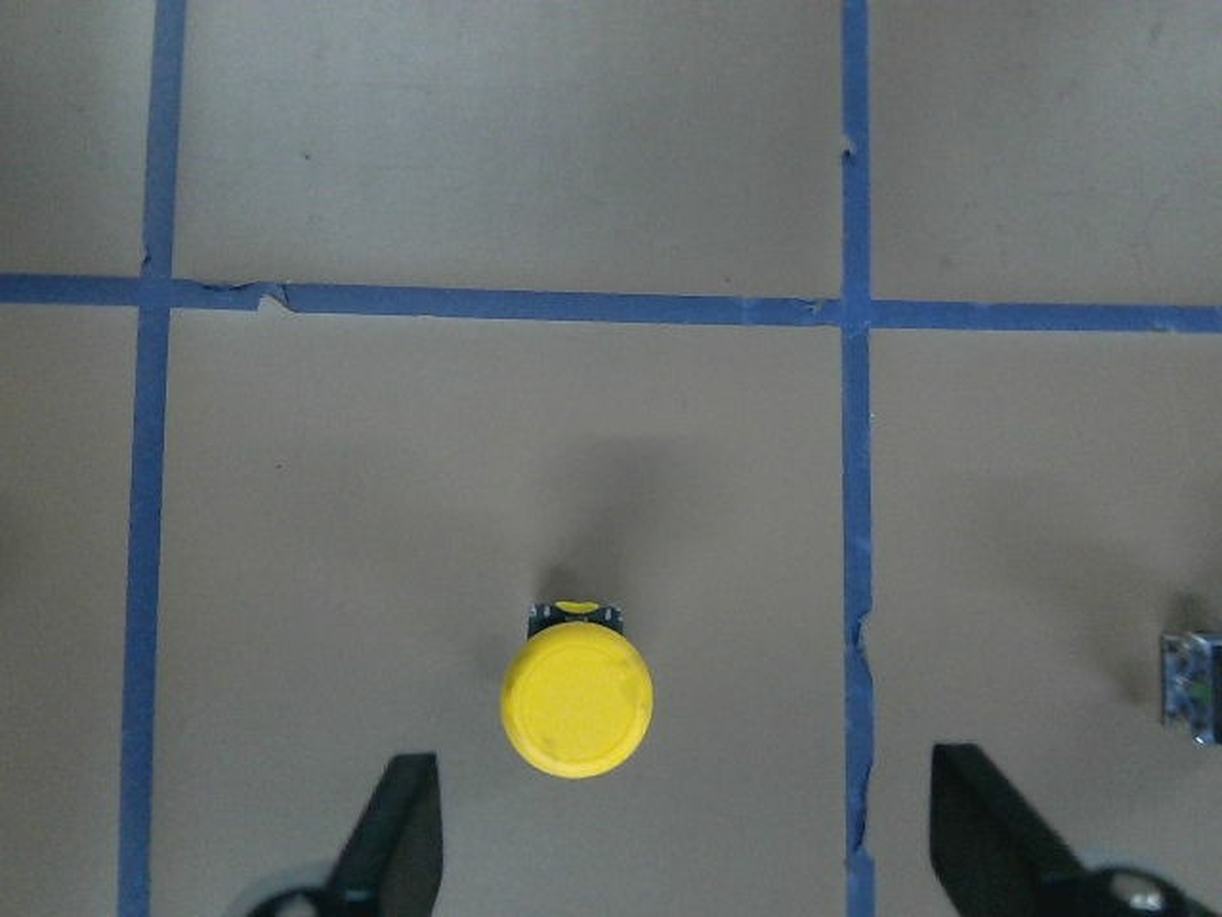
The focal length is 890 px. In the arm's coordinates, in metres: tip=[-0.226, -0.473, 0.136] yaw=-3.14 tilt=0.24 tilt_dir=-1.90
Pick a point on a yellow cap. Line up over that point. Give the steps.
Yellow cap: pixel (579, 688)
Where the gripper would land: (640, 712)
Error right in the picture ≈ -0.016 m
Error up in the picture ≈ 0.006 m
Picture right, in the arm's axes = (cos(yaw), sin(yaw)) = (cos(-3.14), sin(-3.14)) = (-1.000, -0.002)
Picture up, in the arm's axes = (-sin(yaw), cos(yaw)) = (0.002, -1.000)
Move = error right × picture right + error up × picture up = -0.016 × (-1.000, -0.002) + 0.006 × (0.002, -1.000) = (0.016, -0.006) m
Goal = tip + move = (-0.226, -0.473) + (0.016, -0.006) = (-0.210, -0.479) m
Length of the move = √(0.016² + (-0.006)²) = 0.017 m
Already lined up (within 0.02 m)? 0.017 < 0.02, so yes
